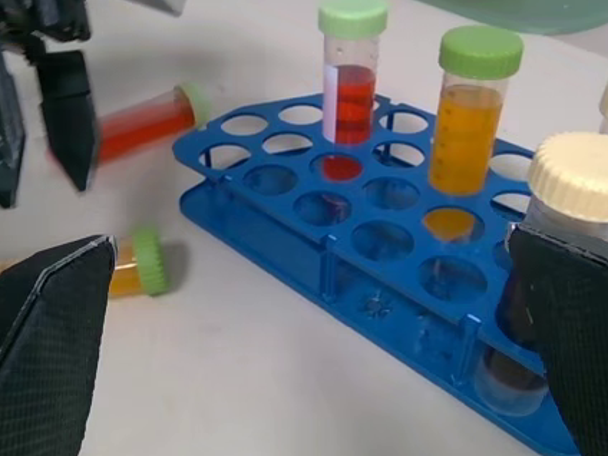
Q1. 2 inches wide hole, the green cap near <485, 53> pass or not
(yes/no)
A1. Yes

